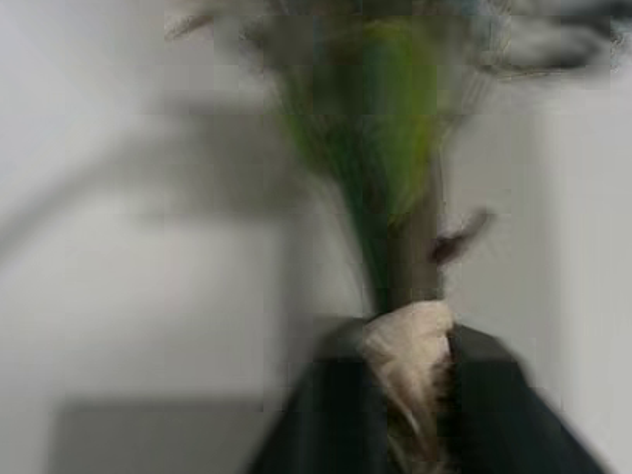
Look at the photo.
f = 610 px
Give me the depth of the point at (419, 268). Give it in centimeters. Around 9.0 cm.
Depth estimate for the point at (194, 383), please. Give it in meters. 0.108 m from the camera.
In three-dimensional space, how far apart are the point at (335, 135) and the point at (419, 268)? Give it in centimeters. Best guess: 2.4 cm.
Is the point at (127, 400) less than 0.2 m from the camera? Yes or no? yes
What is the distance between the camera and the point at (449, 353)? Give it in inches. Roughly 3.2 in from the viewpoint.
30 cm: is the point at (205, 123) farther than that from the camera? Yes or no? no
